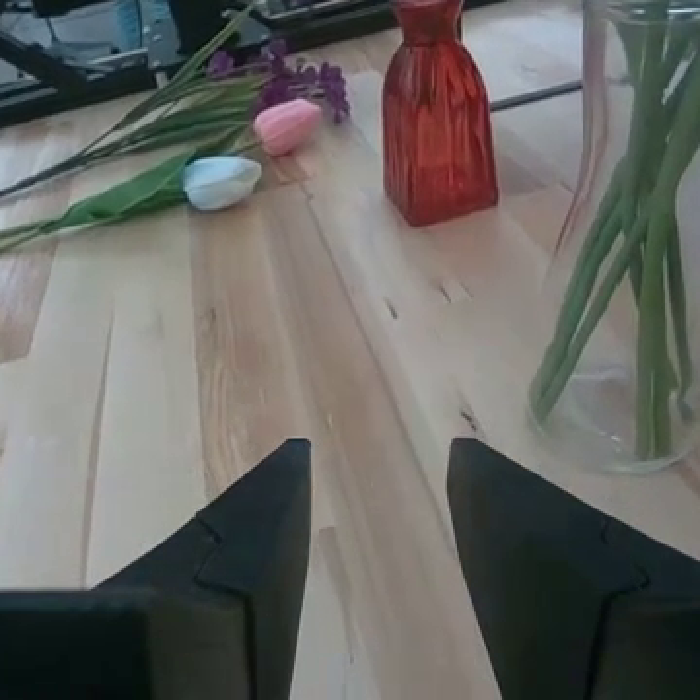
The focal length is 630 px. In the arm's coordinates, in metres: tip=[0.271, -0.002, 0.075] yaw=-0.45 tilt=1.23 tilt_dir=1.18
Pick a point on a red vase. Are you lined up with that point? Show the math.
Red vase: pixel (438, 117)
Going straight down, the gripper lands at: (412, 686)
Error right in the image ≈ 0.043 m
Error up in the image ≈ 0.249 m
Image right, in the arm's axes = (cos(yaw), sin(yaw)) = (cos(-0.45), sin(-0.45)) = (0.900, -0.435)
Image up, in the arm's axes = (-sin(yaw), cos(yaw)) = (0.435, 0.900)
Move = error right × image right + error up × image up = 0.043 × (0.900, -0.435) + 0.249 × (0.435, 0.900) = (0.147, 0.205) m
New position = tip + move = (0.271, -0.002) + (0.147, 0.205) = (0.418, 0.203) m
Distance to move = √(0.147² + 0.205²) = 0.252 m
Lined up (within 0.02 m)? 0.252 ≥ 0.02, so no
